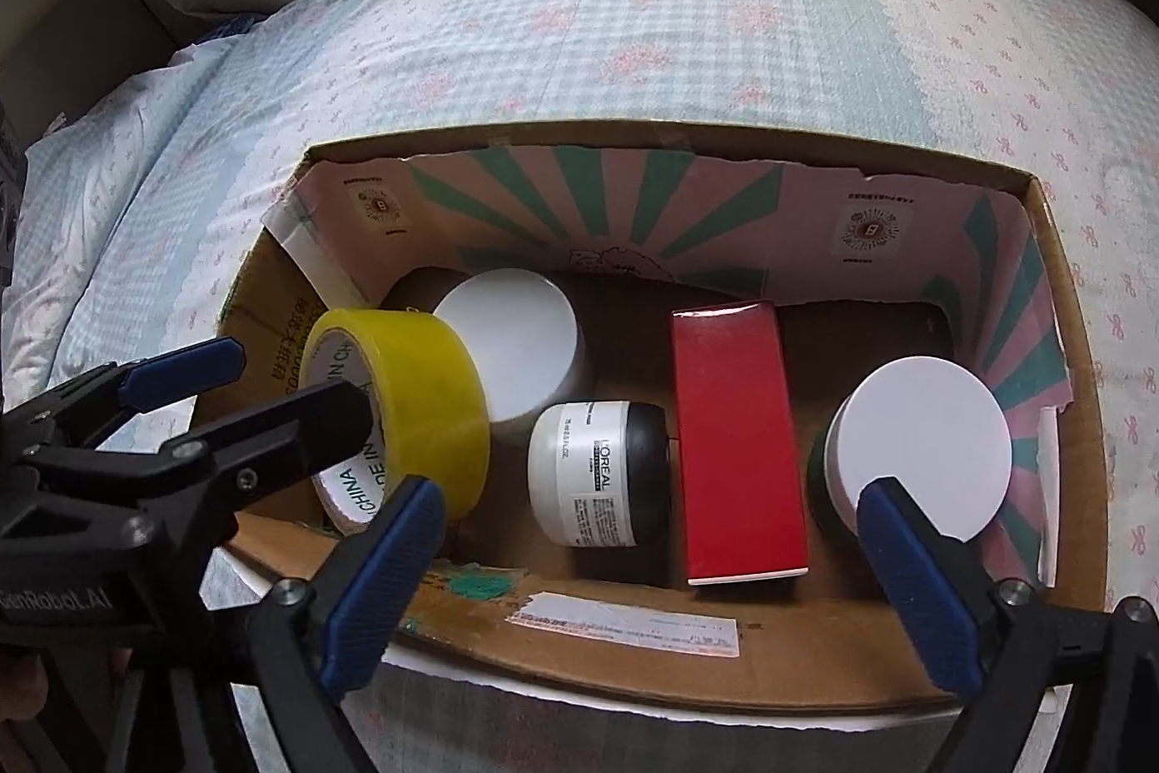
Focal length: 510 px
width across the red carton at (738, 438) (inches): 1.6
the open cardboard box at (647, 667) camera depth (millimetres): 106
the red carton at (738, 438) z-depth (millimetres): 174
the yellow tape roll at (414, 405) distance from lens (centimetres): 15.7
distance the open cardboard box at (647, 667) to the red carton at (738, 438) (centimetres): 8.8
